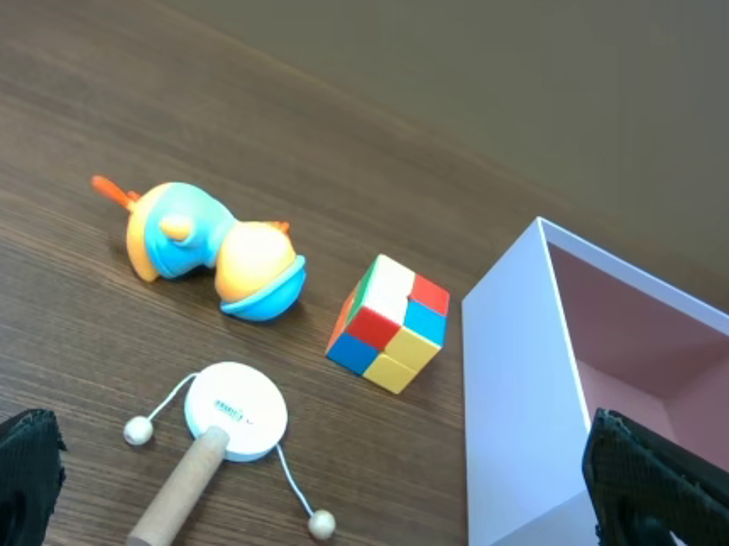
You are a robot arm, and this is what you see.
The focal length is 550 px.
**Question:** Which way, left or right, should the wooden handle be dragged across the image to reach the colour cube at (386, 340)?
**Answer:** Right.

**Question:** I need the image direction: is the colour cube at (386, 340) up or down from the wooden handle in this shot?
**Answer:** Up.

